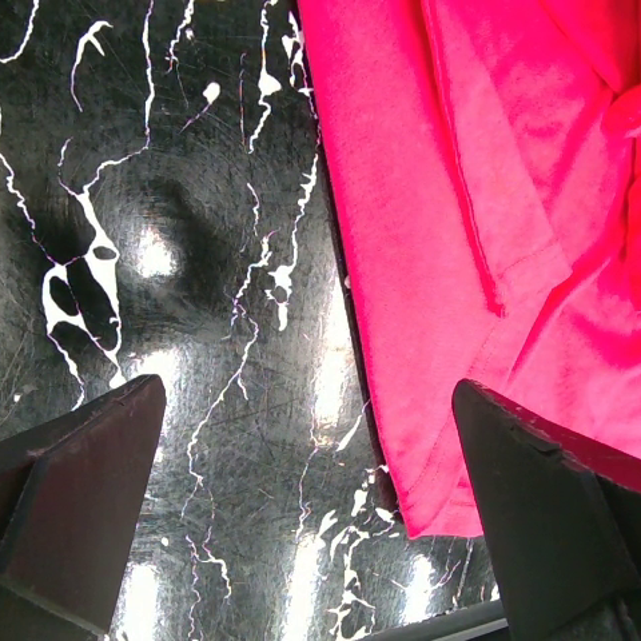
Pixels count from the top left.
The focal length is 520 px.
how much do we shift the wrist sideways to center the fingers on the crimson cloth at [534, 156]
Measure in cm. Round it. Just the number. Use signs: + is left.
-10
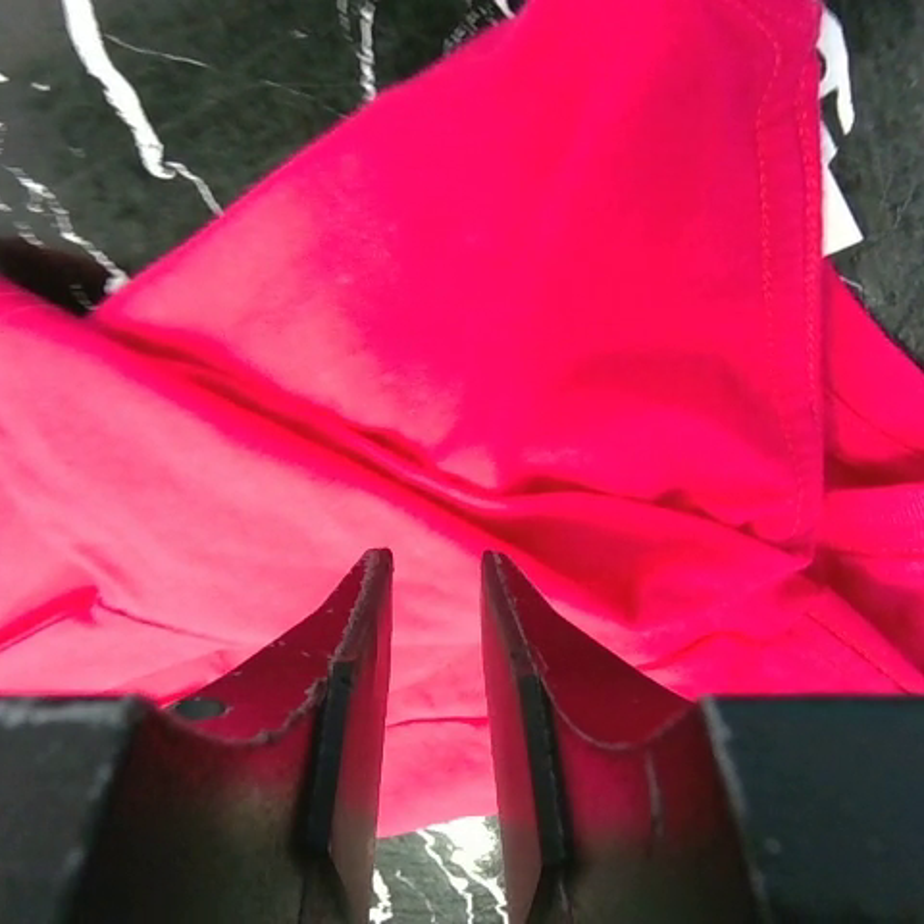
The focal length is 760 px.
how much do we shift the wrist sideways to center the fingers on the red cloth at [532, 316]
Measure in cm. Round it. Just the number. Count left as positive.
-2
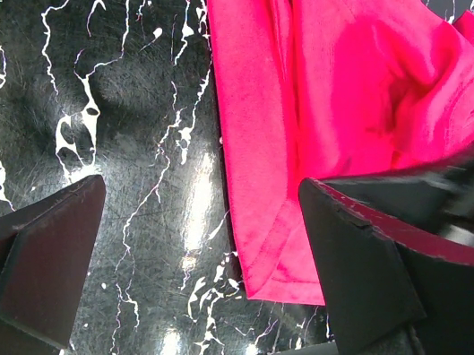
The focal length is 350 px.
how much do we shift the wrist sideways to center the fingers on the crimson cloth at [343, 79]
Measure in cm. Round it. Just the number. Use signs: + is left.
-11
